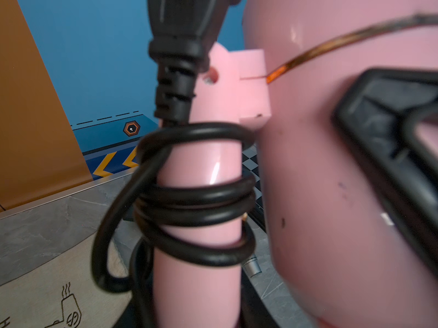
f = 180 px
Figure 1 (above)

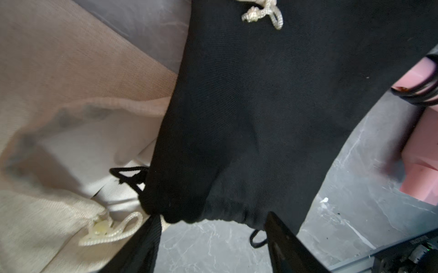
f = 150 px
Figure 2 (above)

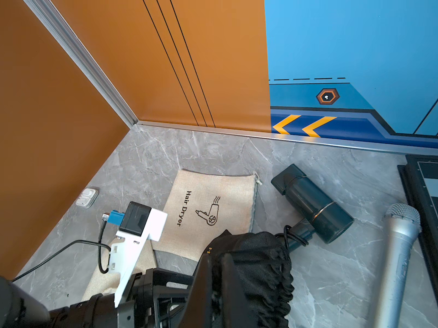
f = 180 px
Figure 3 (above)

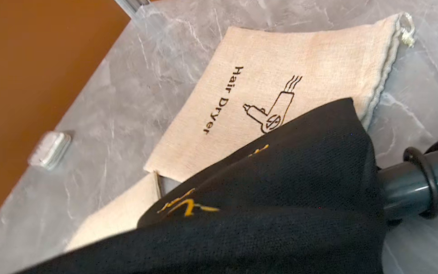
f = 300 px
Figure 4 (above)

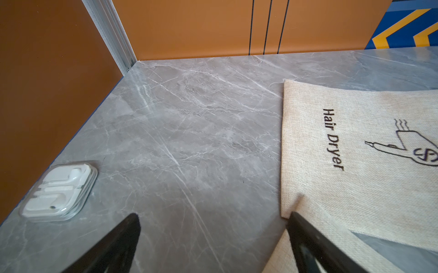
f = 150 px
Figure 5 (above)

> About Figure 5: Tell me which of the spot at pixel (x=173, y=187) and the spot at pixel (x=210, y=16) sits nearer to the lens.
The spot at pixel (x=173, y=187) is closer.
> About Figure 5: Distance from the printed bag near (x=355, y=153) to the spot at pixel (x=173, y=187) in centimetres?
Roughly 21.7 cm.
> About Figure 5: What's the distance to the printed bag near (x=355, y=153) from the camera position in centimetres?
It's about 18.0 cm away.
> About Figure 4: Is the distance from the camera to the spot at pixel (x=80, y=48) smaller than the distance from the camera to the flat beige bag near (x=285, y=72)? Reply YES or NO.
NO.
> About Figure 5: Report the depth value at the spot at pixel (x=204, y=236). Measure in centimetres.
I'd estimate 14.5 cm.
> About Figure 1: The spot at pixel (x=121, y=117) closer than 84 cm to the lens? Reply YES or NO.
YES.
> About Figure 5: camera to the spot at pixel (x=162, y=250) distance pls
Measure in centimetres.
About 14.2 cm.
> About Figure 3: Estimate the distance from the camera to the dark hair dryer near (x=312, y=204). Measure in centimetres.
It's about 35.5 cm away.
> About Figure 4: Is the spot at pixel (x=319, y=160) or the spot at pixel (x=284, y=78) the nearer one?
The spot at pixel (x=319, y=160).
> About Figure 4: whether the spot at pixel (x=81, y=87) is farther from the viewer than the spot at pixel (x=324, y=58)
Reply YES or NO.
YES.
